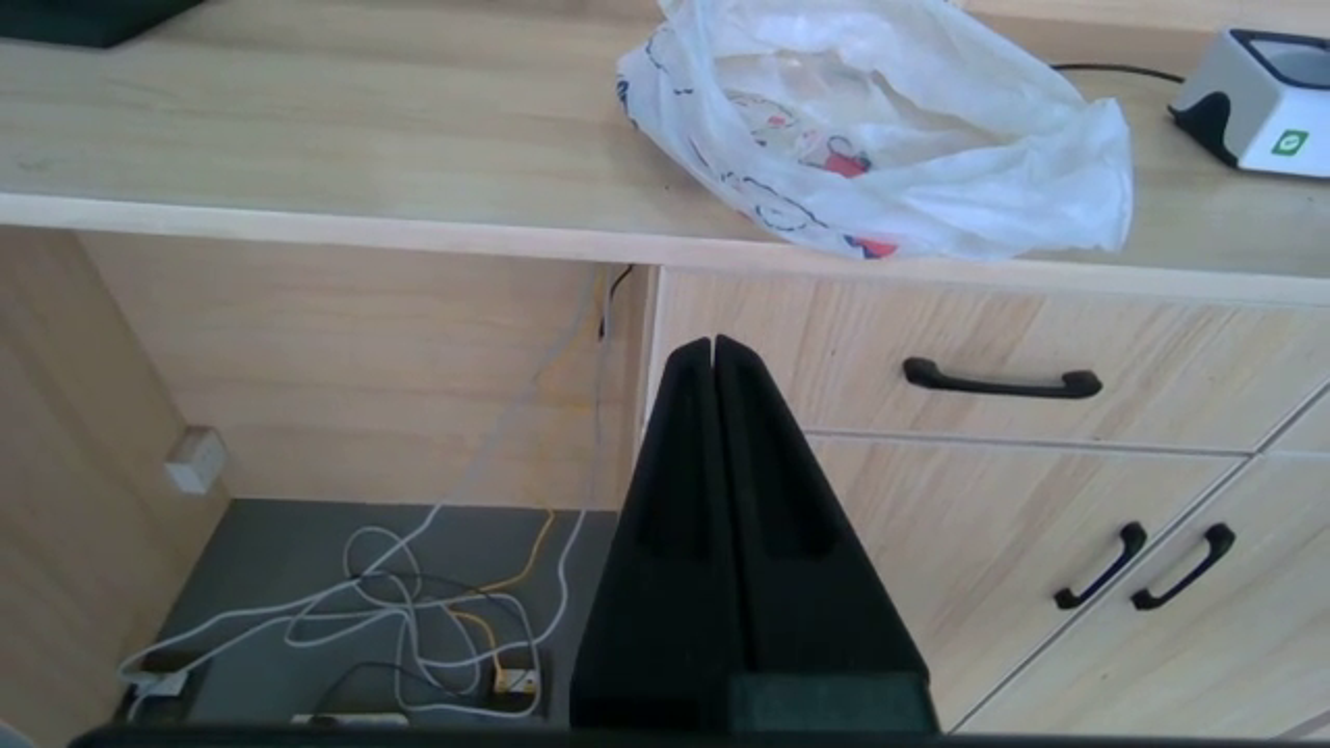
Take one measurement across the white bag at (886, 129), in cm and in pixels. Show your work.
Real size ≈ 24.2 cm
Endpoints: (643, 129), (1127, 129)
Size in pixels = 1127 - 643 = 484 px
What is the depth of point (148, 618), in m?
1.044
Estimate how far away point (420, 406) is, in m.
1.090
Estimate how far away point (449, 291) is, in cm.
93.8
